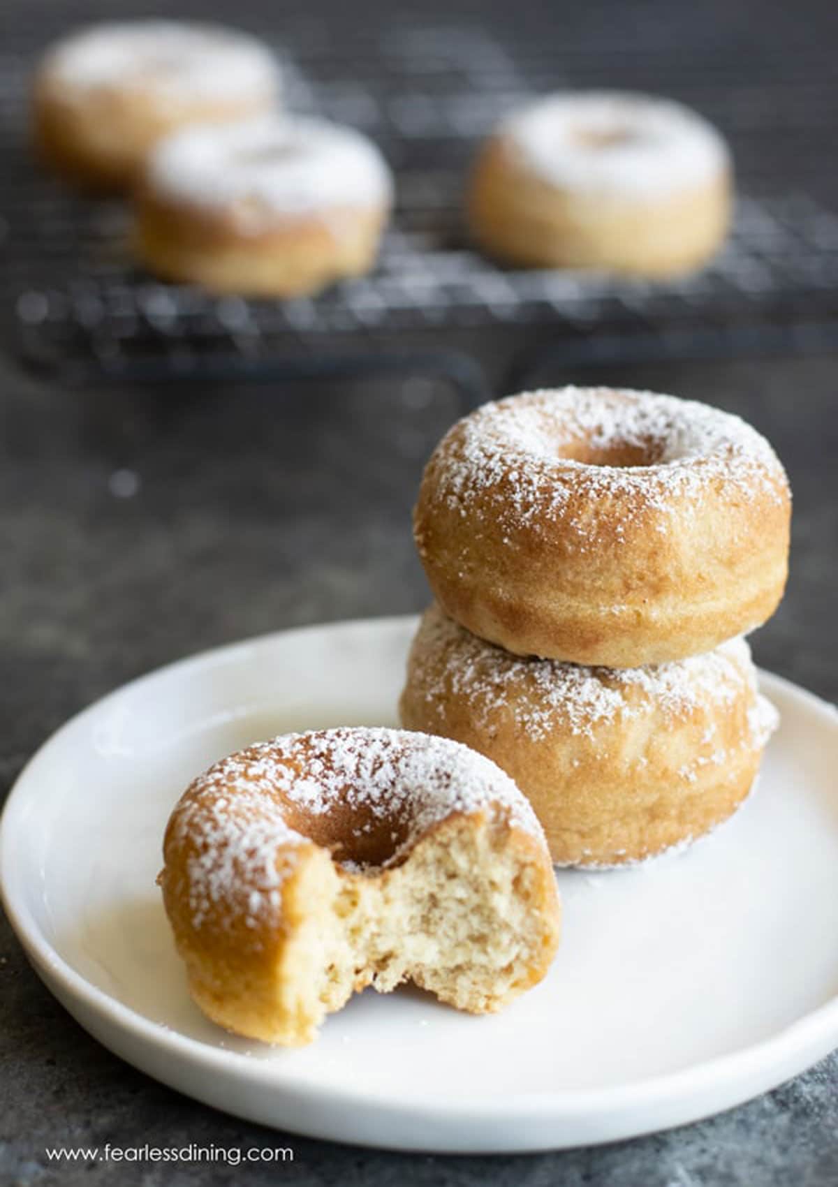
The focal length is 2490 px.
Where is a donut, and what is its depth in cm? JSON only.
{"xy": [354, 881], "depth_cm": 46.8}
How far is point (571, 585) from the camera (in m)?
0.502
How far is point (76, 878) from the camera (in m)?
0.517
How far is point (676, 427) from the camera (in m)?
0.535
